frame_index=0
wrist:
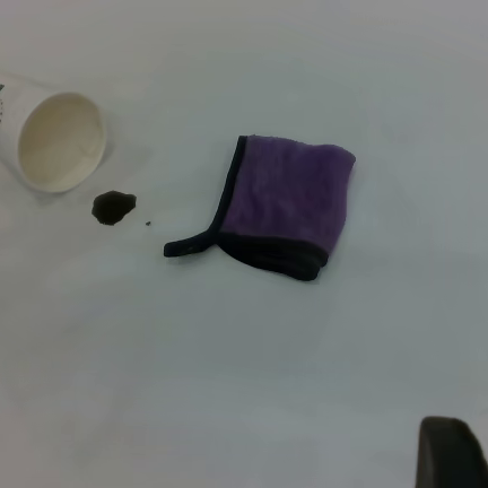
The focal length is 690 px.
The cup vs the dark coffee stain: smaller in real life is the dark coffee stain.
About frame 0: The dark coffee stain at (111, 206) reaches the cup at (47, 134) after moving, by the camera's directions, 5.4 cm to the left, 6.2 cm up and 0.5 cm back.
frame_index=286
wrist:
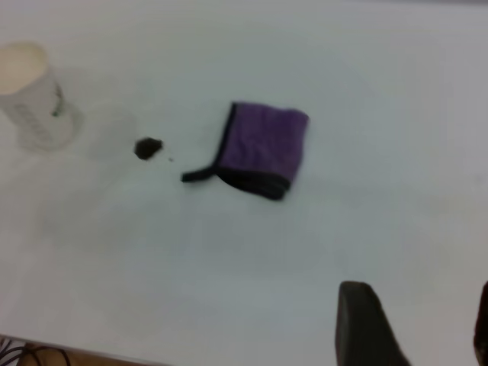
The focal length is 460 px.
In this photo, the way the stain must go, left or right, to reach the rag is right.
